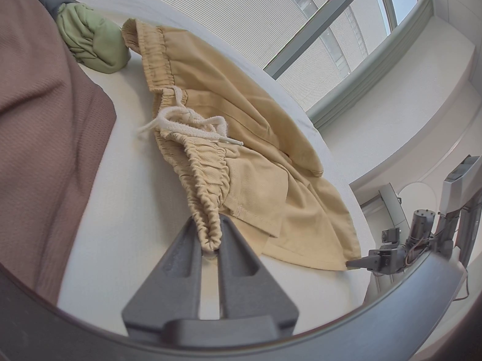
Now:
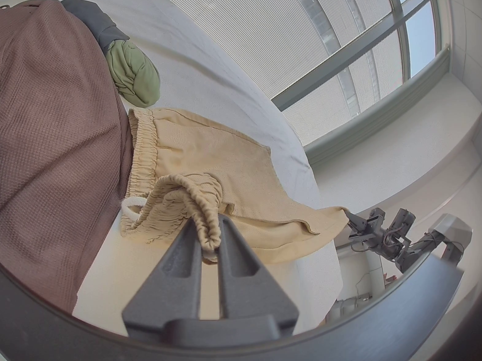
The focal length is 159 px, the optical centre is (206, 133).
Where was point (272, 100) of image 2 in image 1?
[263, 70]
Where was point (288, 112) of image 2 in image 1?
[282, 79]
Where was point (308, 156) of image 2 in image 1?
[312, 121]
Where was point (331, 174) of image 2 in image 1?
[337, 136]
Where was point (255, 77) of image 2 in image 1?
[241, 49]
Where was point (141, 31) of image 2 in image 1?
[104, 6]
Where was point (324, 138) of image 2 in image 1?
[324, 100]
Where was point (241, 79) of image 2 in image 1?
[227, 50]
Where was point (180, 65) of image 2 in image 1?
hidden
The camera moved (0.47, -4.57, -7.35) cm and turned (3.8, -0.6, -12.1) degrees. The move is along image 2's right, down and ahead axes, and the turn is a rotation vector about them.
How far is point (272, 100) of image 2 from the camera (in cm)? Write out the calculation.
In image 1: (263, 70)
Lens distortion: too large to triangulate
Depth ~ 146.0 cm
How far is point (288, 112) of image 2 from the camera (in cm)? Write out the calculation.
In image 1: (282, 79)
Lens distortion: too large to triangulate
Depth ~ 145.9 cm
